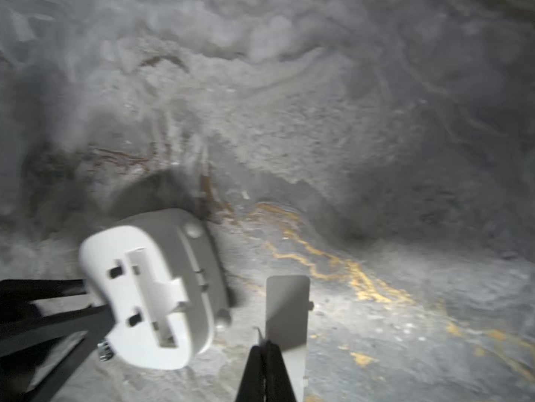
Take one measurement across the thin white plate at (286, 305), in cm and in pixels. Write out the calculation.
Actual size ≈ 1.5 cm
Edges: (265, 338), (306, 340)
Apparent size = √((306 − 265)² + (340 − 338)²) = 41 px
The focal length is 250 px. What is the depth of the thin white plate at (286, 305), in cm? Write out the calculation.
Depth = focal length × actual size ÷ apparent size = 250 × 1.5 ÷ 41 = 9.1 cm
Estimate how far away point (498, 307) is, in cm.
10.8
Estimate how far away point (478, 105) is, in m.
0.10
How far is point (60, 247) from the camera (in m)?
0.27
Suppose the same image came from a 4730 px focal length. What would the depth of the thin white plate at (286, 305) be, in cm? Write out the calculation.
Depth = focal length × actual size ÷ apparent size = 4730 × 1.5 ÷ 41 = 173.0 cm
